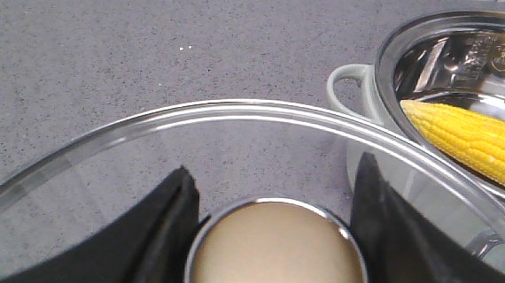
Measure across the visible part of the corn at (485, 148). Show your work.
Real size ~ 4.5 cm
Endpoints: (477, 170), (498, 119)
Size in the image = sqrt((498 - 477)**2 + (170 - 119)**2) = 55 px
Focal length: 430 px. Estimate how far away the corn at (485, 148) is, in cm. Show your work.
Distance from the camera = focal length * real size / size in the image = 430 * 4.5 / 55 = 35.2 cm
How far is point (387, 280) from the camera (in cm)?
9.5
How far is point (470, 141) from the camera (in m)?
0.357
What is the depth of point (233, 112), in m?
0.201
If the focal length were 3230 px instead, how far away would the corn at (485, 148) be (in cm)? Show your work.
Distance from the camera = focal length * real size / size in the image = 3230 * 4.5 / 55 = 264.3 cm
